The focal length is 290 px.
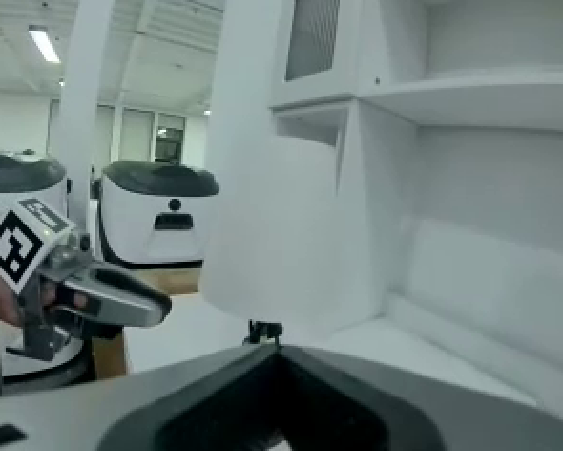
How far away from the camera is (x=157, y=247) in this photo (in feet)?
3.559

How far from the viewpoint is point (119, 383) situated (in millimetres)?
74

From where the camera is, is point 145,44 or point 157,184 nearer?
point 157,184

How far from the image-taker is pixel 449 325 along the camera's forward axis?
1.848ft

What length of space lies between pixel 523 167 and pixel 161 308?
633 mm

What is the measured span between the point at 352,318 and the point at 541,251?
421 mm

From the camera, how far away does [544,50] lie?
36.8 centimetres

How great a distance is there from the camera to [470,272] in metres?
0.544

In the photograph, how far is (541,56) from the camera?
37.6cm

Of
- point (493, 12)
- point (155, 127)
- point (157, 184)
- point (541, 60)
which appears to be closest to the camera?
point (541, 60)

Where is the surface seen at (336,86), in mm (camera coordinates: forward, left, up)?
(512, -105, 265)

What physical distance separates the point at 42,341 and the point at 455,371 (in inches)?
26.12

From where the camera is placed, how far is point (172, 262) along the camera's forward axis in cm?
112.9

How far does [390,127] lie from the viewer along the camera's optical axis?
0.565 metres

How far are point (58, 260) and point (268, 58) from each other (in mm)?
1243

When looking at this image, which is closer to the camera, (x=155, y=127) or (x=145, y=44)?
(x=145, y=44)

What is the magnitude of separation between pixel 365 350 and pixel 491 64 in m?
0.657

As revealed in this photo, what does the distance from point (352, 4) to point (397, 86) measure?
221 millimetres

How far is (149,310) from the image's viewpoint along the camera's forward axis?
26.6 cm

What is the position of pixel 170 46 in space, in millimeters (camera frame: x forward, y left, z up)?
(2543, 1144, 1796)

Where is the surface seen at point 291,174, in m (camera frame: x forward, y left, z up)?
(0.262, -0.009, 0.046)

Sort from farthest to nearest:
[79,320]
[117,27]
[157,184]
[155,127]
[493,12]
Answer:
[155,127] → [117,27] → [157,184] → [493,12] → [79,320]

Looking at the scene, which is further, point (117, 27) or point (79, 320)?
point (117, 27)
